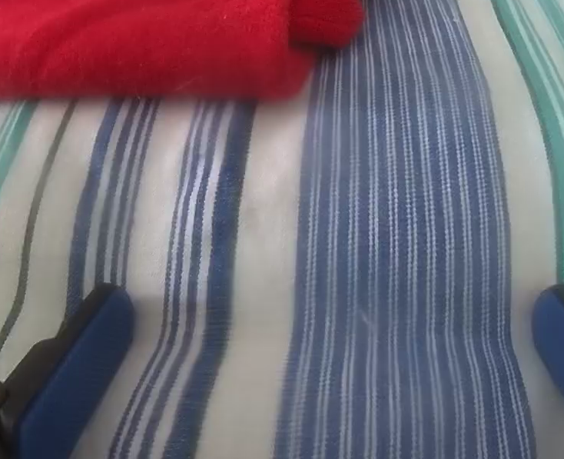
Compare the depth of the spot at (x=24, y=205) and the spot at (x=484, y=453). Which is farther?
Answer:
The spot at (x=24, y=205) is more distant.
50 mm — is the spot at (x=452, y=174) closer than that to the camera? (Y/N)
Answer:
N
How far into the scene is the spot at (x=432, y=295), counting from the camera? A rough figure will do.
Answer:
Roughly 89 mm from the viewpoint.
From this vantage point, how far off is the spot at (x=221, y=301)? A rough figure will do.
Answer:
Around 92 mm.
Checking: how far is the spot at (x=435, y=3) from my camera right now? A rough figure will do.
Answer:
Roughly 145 mm from the viewpoint.
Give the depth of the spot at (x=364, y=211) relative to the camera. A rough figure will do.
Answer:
It's 102 mm away.
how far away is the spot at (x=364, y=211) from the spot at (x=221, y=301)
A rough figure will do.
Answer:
roughly 36 mm
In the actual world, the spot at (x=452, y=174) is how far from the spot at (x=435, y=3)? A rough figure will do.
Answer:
Around 79 mm, point to point.
